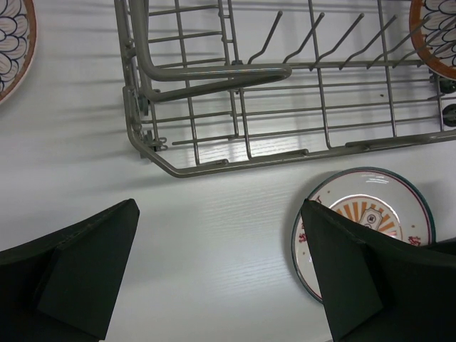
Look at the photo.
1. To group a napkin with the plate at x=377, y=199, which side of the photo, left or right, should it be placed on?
right
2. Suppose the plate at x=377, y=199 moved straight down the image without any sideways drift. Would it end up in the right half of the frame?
yes
